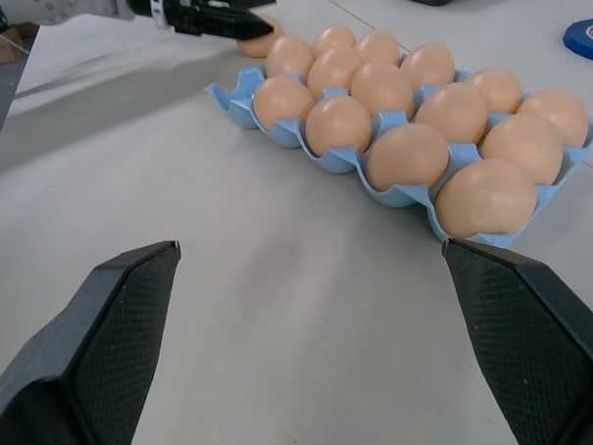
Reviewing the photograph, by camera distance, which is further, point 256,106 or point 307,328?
point 256,106

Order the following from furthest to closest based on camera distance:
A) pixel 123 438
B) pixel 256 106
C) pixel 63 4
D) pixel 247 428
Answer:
pixel 63 4, pixel 256 106, pixel 247 428, pixel 123 438

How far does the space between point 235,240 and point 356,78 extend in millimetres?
134

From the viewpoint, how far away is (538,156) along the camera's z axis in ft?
0.657

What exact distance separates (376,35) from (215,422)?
11.37 inches

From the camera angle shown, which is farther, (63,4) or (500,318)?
(63,4)

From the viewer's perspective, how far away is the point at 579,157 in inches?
8.31

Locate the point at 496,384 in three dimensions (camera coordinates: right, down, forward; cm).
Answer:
(4.1, 3.3, 7.9)

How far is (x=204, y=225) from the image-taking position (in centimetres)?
23.1

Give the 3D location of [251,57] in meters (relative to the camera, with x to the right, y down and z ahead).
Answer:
(-0.046, -0.169, 0.394)

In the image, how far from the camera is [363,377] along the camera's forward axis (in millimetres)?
162

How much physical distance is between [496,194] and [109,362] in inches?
6.68

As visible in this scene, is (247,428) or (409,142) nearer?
(247,428)

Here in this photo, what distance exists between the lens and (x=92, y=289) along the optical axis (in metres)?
0.069

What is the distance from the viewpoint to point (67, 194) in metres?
0.259

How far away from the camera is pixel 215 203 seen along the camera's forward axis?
0.246 metres

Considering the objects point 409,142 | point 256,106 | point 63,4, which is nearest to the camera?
point 409,142

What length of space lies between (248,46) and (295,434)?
1.124 feet

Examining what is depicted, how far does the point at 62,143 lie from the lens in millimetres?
306

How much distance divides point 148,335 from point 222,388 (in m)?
0.096

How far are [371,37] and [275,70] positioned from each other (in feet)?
0.262

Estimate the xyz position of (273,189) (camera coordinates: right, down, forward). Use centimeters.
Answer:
(-1.5, -2.2, 25.6)

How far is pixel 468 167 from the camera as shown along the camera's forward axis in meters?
0.189
